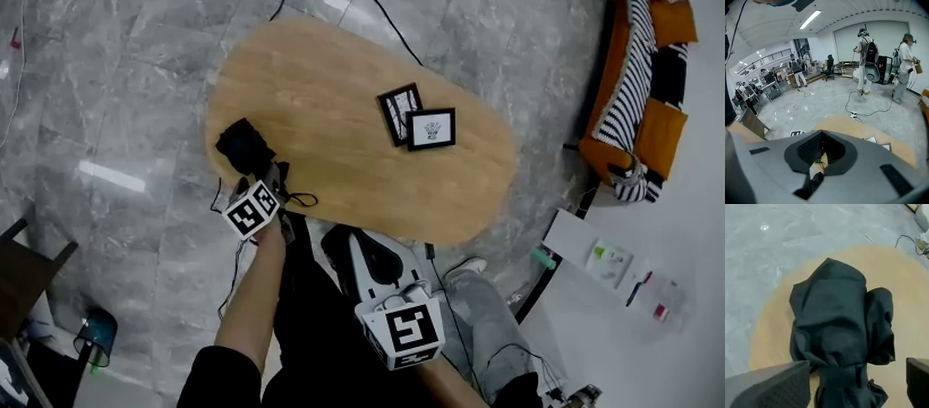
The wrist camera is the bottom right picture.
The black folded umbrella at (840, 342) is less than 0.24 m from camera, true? Yes
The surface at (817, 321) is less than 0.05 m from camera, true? No
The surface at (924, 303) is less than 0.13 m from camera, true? No
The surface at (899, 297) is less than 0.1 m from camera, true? No
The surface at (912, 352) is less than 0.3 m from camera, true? Yes
